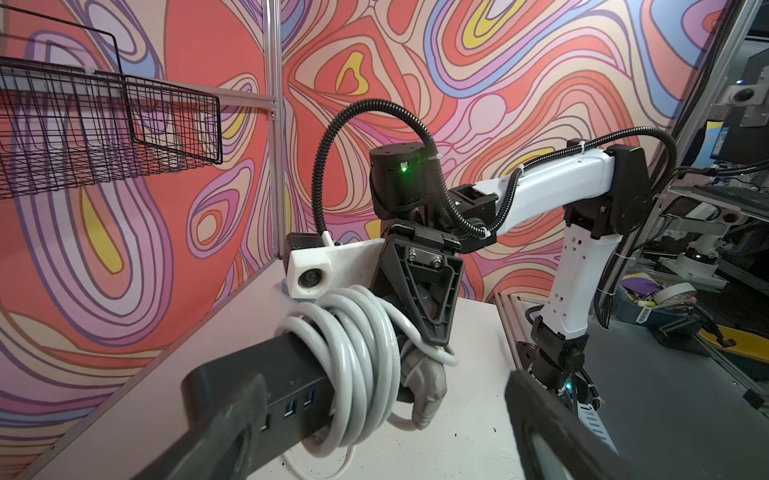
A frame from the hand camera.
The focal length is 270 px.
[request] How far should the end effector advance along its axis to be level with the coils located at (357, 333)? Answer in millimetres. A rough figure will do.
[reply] 39 mm.
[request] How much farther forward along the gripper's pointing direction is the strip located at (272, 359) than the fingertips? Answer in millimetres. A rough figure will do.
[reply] 28 mm.
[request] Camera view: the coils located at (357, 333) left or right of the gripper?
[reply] Left.
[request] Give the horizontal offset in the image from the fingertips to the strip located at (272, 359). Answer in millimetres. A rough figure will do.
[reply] Left 55 mm.
